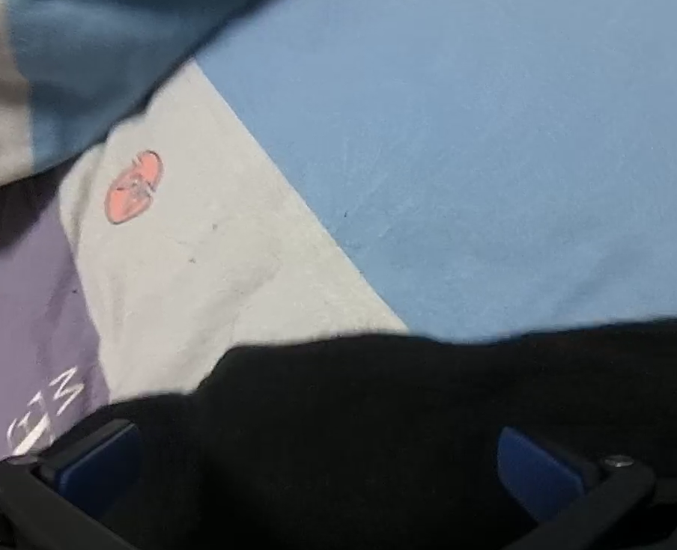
Operator: So how far away from us is the spot located at x=567, y=117 in this picture? Tell me briefly.
Robot: Estimated at 8.8 inches.
Operator: The spot at pixel x=183, y=382 or the spot at pixel x=132, y=28, which one's closer? Tell me briefly.
Robot: The spot at pixel x=183, y=382, it seems.
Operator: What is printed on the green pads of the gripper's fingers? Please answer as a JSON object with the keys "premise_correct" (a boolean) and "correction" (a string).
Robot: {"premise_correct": false, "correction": "The pads of the gripper's fingers are blue, not green, and no print is visible on them."}
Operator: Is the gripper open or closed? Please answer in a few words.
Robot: The gripper is open.
Operator: How much distance separates the camera from the spot at pixel x=505, y=114? Tell me briefly.
Robot: Approximately 9.2 inches.
Operator: Which lies at a shorter distance from the camera: the spot at pixel x=409, y=178 or the spot at pixel x=197, y=518? Tell me briefly.
Robot: Going with the spot at pixel x=197, y=518.
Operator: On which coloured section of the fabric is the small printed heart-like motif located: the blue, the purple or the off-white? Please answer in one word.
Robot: Off-white
